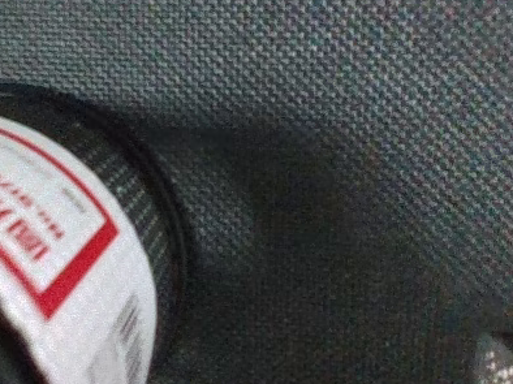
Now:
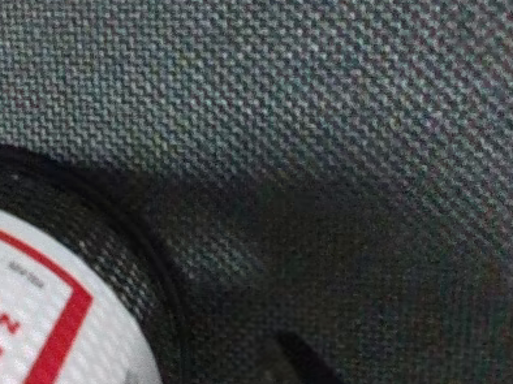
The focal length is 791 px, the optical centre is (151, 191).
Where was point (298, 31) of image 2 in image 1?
[300, 34]
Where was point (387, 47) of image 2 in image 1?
[372, 48]
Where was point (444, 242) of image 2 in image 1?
[418, 208]
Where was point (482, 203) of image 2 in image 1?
[448, 176]
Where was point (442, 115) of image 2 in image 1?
[416, 103]
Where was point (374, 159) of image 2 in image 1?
[361, 139]
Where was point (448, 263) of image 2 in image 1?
[421, 226]
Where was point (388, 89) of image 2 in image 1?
[373, 81]
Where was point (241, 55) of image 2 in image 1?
[254, 53]
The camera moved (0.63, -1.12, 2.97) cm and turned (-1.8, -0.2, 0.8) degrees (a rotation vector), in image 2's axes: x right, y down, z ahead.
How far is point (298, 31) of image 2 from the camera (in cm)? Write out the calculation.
In image 1: (300, 34)
Lens distortion: small
Without the rotation = (300, 34) rotated by (1.8, 0.2, -0.8) degrees = (301, 6)
Shift in y = 6 - 31 = -25 px
Pixels from centre = 6 - 191 = -185 px
Depth = (focal length * move down - pixels from centre * move ahead) / shift = (791 * (-1.12) - (-185) * 2.97) / (-25) = (-885.92 - (-549.45)) / (-25) = -336.47 / (-25) = 13.5 cm
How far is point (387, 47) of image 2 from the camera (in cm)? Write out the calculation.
In image 1: (372, 48)
Lens distortion: small
Without the rotation = (372, 48) rotated by (1.8, 0.2, -0.8) degrees = (374, 19)
Shift in y = 19 - 47 = -28 px
Pixels from centre = 19 - 191 = -172 px
Depth = (focal length * move down - pixels from centre * move ahead) / shift = (791 * (-1.12) - (-172) * 2.97) / (-28) = (-885.92 - (-510.84)) / (-28) = -375.08 / (-28) = 13.4 cm
